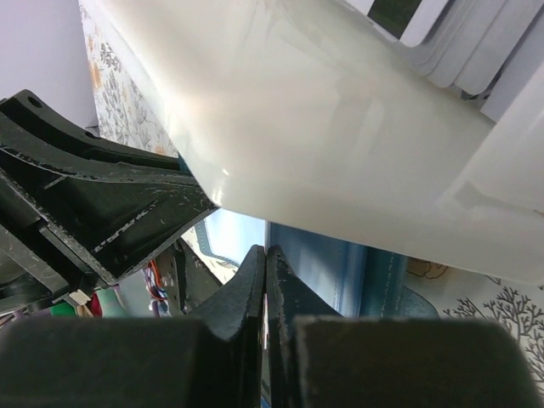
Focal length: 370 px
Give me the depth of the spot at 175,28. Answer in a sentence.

From the viewpoint of this photo, the spot at 175,28 is 8.5 cm away.

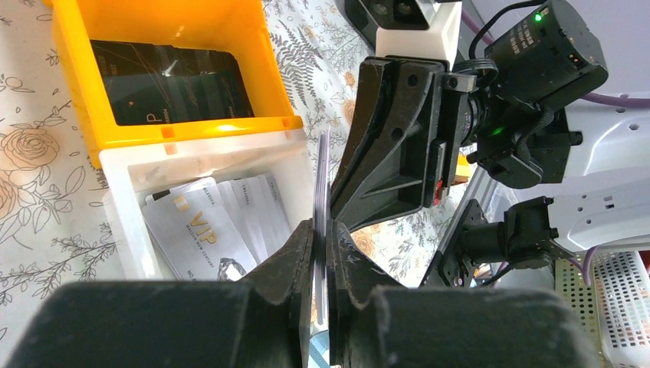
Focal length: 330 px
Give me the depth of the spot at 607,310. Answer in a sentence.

From the viewpoint of this photo, the spot at 607,310 is 68.4 cm away.

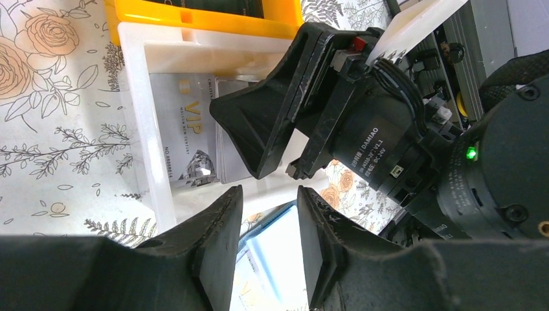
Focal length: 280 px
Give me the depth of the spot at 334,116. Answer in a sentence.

From the viewpoint of this photo, the spot at 334,116 is 15.5 cm away.

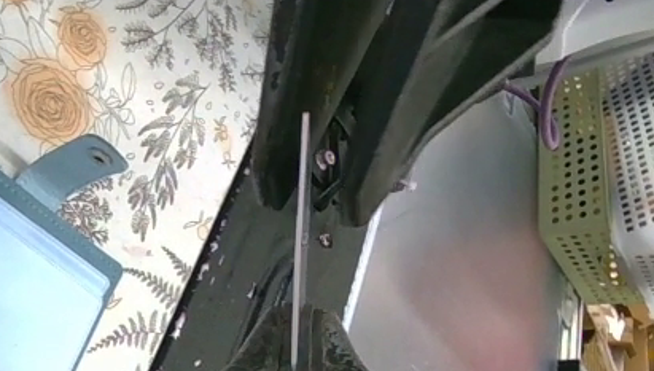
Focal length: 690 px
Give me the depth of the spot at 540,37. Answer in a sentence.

From the viewpoint of this photo, the spot at 540,37 is 16.6 cm away.

